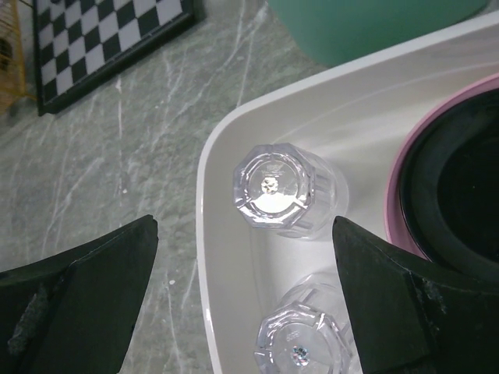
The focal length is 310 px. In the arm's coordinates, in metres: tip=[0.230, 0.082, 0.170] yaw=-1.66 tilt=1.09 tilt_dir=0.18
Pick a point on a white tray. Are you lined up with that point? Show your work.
White tray: pixel (351, 113)
Spot straight below the gripper: (302, 226)
Offset right in the picture: about 0.029 m
Offset up in the picture: about 0.099 m
Picture right, in the arm's axes = (cos(yaw), sin(yaw)) = (cos(-1.66), sin(-1.66)) = (-0.089, -0.996)
Picture up, in the arm's axes = (-sin(yaw), cos(yaw)) = (0.996, -0.089)
Move = offset right * picture right + offset up * picture up = 0.029 * (-0.089, -0.996) + 0.099 * (0.996, -0.089) = (0.096, -0.038) m
New position = tip + move = (0.230, 0.082) + (0.096, -0.038) = (0.326, 0.044) m
Distance to move = sqrt(0.096^2 + (-0.038)^2) = 0.103 m
Lined up (within 0.02 m)? 0.103 >= 0.02, so no
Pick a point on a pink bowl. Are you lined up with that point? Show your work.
Pink bowl: pixel (399, 237)
Spot straight below the gripper: (302, 226)
Offset right in the picture: about 0.061 m
Offset up in the picture: about -0.009 m
Picture right, in the arm's axes = (cos(yaw), sin(yaw)) = (cos(-1.66), sin(-1.66)) = (-0.089, -0.996)
Picture up, in the arm's axes = (-sin(yaw), cos(yaw)) = (0.996, -0.089)
Move = offset right * picture right + offset up * picture up = 0.061 * (-0.089, -0.996) + (-0.009) * (0.996, -0.089) = (-0.014, -0.060) m
New position = tip + move = (0.230, 0.082) + (-0.014, -0.060) = (0.216, 0.022) m
Distance to move = sqrt((-0.014)^2 + (-0.060)^2) = 0.062 m
Lined up (within 0.02 m)? 0.062 >= 0.02, so no
